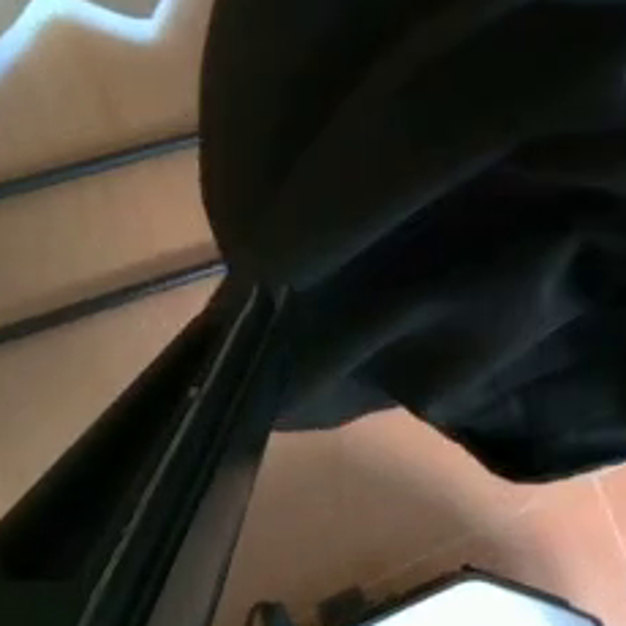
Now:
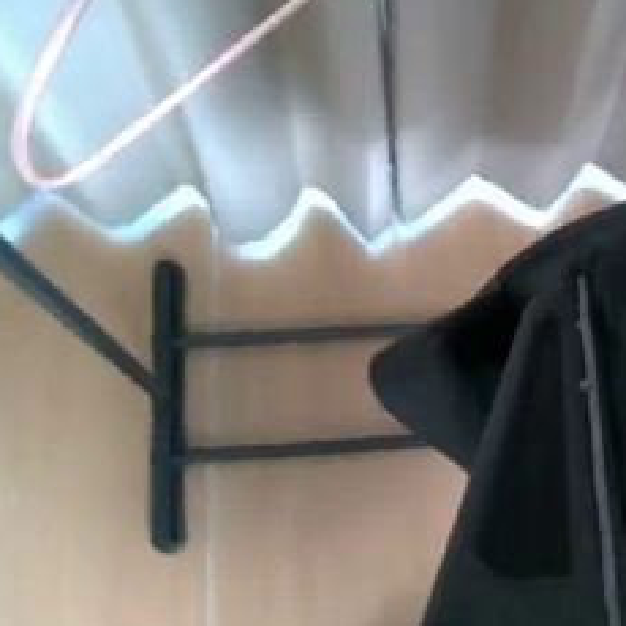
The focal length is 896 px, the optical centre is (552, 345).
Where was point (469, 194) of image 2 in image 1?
[43, 13]
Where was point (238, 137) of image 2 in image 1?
out of view
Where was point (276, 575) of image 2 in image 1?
out of view
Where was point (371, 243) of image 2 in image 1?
out of view
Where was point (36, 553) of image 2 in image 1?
out of view
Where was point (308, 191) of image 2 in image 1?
out of view
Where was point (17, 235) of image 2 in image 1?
out of view
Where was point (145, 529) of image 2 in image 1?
out of view
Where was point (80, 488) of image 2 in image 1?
out of view
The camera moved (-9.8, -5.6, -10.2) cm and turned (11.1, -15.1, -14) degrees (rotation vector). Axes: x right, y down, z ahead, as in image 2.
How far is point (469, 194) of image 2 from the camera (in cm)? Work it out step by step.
Match in image 1: (43, 13)
Lens distortion: too large to triangulate
Depth ≈ 138.0 cm
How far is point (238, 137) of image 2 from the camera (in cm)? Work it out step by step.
Match in image 1: out of view, so can't triangulate
Depth ≈ 105.4 cm
